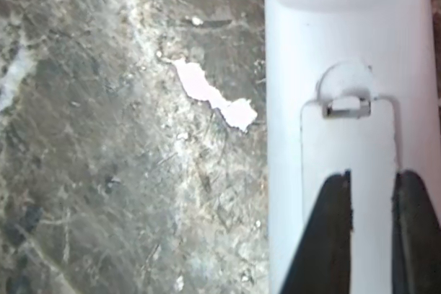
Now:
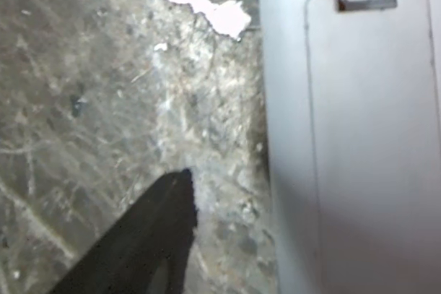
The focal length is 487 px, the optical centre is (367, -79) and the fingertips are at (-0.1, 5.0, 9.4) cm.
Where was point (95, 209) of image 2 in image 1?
[118, 275]
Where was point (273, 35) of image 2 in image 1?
[276, 133]
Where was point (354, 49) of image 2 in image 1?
[336, 147]
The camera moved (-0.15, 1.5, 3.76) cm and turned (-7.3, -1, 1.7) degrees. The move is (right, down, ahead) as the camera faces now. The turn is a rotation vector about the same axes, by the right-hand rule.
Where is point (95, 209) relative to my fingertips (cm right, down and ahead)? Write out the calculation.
Same point in image 1: (118, 275)
Lens distortion: small
Without the rotation = (118, 275) rotated by (7.3, 1, -1.7) degrees = (156, 192)
Parallax in x = 156 - 95 = 61 px
Pixels from centre = 156 - 367 = -211 px
Depth = (focal length * move right - pixels from centre * move ahead) / parallax = (487 * (-0.15) - (-211) * 3.76) / 61 = (-73.05 - (-793.36)) / 61 = 720.31 / 61 = 11.8 cm
Right of the camera ≈ -6.6 cm
Down from the camera ≈ 6.5 cm
Offset = (right, down, depth) - fingertips = (-6.6, 6.5, 11.8) - (-0.1, 5.0, 9.4) = (-6.5, 1.5, 2.4) cm
Between the fingers? no
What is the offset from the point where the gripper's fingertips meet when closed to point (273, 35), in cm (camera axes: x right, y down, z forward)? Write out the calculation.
Same point in image 1: (276, 133)
Lens distortion: small, but non-square pixels can throw off triangulation
Depth by eye ≈ 10.1 cm
Right of the camera ≈ -1.9 cm
Down from the camera ≈ 2.2 cm
Offset = (right, down, depth) - fingertips = (-1.9, 2.2, 10.1) - (-0.1, 5.0, 9.4) = (-1.8, -2.8, 0.7) cm
Between the fingers? no
